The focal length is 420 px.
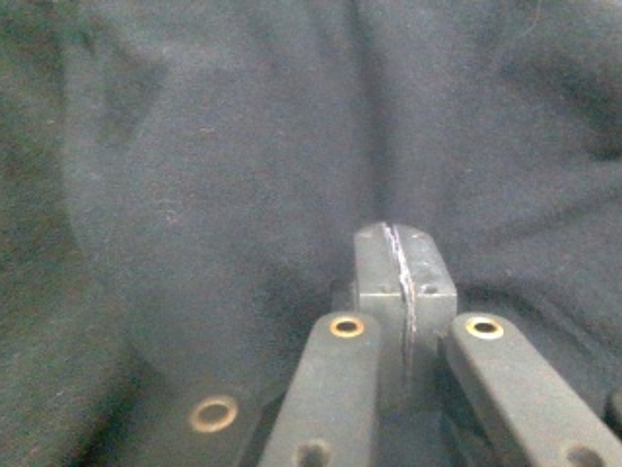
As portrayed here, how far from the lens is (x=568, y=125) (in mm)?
175

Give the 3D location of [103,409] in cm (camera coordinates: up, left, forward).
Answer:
(-6.6, 7.7, 16.4)

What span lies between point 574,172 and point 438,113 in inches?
2.55

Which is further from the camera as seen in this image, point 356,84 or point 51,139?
point 51,139

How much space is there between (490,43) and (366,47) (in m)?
0.06

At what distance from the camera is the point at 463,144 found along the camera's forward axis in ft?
0.59

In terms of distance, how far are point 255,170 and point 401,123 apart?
0.07 meters

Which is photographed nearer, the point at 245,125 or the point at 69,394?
the point at 69,394

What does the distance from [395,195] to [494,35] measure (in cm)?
9.1

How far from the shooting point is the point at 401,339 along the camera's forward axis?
0.282ft

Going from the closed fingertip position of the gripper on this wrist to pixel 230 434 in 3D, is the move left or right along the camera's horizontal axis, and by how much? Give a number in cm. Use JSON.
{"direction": "left", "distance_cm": 3.0}

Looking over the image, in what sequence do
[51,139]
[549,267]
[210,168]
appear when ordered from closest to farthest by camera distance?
1. [549,267]
2. [210,168]
3. [51,139]

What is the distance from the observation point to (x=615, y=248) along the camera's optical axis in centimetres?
16.4

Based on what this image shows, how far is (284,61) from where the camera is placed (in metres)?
0.20

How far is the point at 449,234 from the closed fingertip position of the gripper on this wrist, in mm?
69

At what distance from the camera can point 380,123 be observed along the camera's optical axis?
7.20 inches

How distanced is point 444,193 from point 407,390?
106 mm

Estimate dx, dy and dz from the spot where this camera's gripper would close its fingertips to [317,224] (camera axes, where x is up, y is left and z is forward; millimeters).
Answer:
(12, 16, 65)

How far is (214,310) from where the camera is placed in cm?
17.1

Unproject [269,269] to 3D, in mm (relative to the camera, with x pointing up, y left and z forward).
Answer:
(-14, 16, 172)

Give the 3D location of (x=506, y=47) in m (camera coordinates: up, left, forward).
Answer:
(0.084, -0.088, 0.182)

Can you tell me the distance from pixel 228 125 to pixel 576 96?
154mm

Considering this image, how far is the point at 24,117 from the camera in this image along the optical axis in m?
0.22

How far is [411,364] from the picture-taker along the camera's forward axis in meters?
0.09

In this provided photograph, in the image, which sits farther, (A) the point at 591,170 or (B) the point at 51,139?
(B) the point at 51,139

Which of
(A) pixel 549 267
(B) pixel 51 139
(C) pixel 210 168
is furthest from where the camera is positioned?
(B) pixel 51 139

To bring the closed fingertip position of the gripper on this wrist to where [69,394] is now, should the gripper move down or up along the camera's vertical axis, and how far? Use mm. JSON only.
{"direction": "down", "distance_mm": 51}
